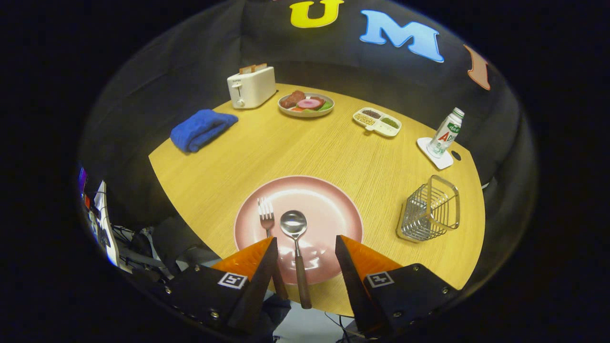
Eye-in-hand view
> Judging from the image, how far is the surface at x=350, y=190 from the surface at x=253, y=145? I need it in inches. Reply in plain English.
As the crow flies, the surface at x=350, y=190 to the surface at x=253, y=145 is 10.3 inches.
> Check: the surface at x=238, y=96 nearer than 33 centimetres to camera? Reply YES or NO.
NO
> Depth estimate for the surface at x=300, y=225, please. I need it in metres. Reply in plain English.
In camera coordinates, the surface at x=300, y=225 has a depth of 0.228 metres.
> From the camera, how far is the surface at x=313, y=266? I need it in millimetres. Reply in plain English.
The distance between the lens and the surface at x=313, y=266 is 184 millimetres.
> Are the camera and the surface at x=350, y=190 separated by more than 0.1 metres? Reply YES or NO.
YES
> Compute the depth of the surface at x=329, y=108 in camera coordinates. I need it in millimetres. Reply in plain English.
Along the camera's viewing axis, the surface at x=329, y=108 is 463 millimetres out.
